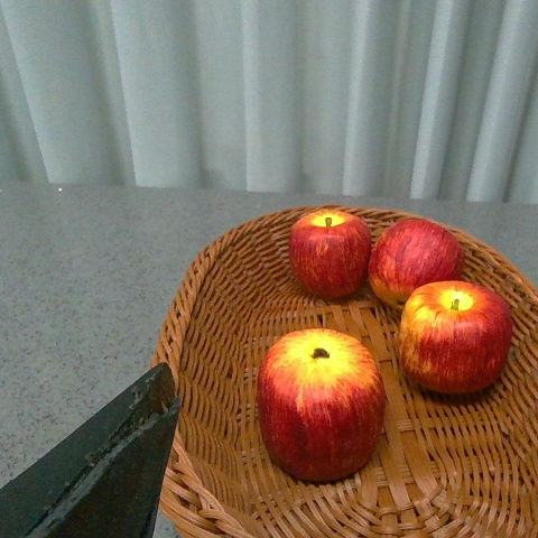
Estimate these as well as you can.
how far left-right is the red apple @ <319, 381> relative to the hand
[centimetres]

Left by 0.6 cm.

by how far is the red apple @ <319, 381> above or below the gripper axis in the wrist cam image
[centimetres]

Down by 8.1 cm.

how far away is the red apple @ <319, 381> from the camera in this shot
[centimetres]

21.3 cm.

